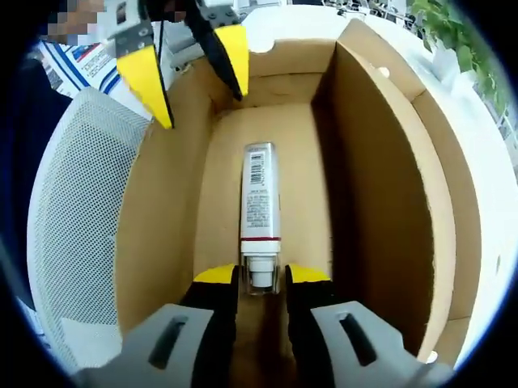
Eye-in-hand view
- Say how far the small white tube at (260, 194) is from the box at (375, 182). Roughly is fine.
- They're about 0.08 m apart.
- How much jaw opening does the small white tube require? Roughly is fine.
- Probably around 0.03 m.
- Which object lies further away from the lens, the box at (375, 182) or the small white tube?
- The small white tube is further.
